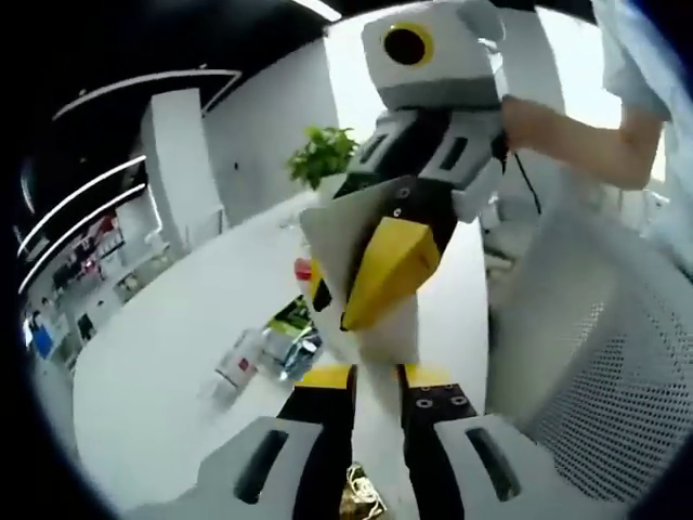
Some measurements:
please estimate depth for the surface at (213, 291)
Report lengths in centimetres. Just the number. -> 44.8
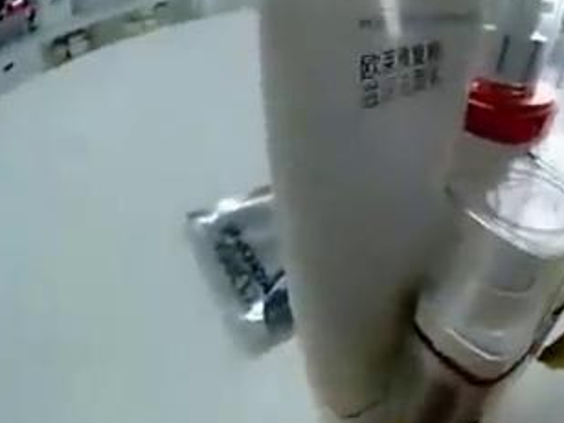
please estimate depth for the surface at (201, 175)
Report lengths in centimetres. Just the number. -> 30.7
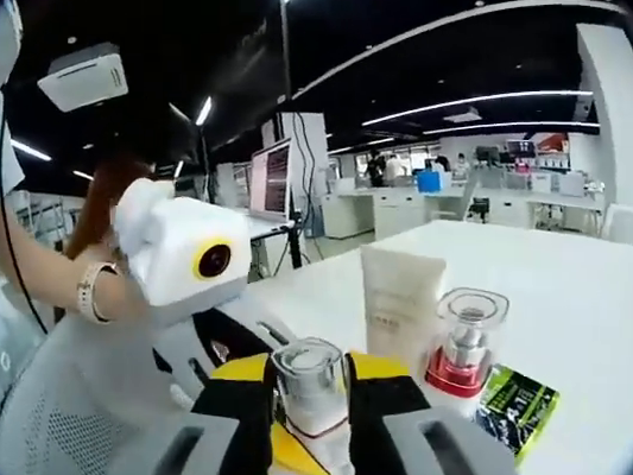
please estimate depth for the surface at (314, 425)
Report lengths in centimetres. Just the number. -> 9.7
